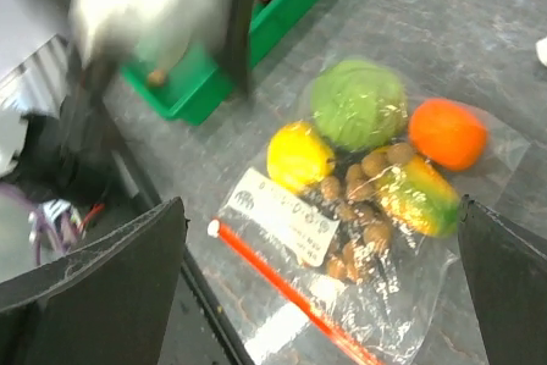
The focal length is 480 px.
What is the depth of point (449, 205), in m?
0.428
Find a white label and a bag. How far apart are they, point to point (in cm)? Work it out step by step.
White label: pixel (293, 221), depth ≈ 47.5 cm
Bag: pixel (342, 213), depth ≈ 44.6 cm
Difference in the image plane ≈ 4.9 cm
Depth difference = 47.5 - 44.6 = 2.9 cm
Straight-line distance = sqrt(difference in the image plane^2 + depth difference^2) = sqrt(4.9^2 + 2.9^2) = 5.7 cm
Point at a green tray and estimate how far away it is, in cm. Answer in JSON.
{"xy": [195, 89], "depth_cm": 56.1}
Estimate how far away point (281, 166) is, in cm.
48.6
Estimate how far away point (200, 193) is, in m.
0.578
